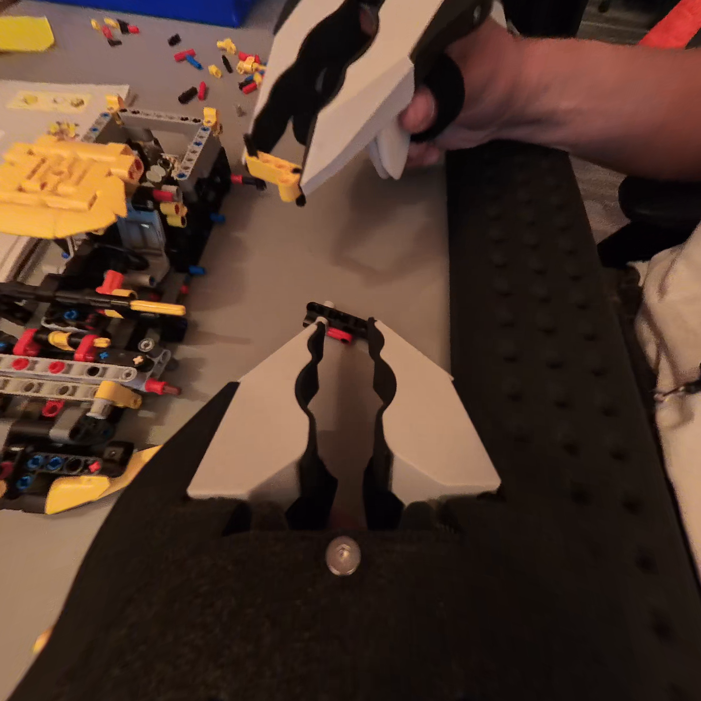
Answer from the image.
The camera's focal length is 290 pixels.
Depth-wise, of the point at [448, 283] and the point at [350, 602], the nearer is the point at [350, 602].
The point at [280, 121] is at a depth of 14cm.
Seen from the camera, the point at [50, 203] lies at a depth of 13cm.
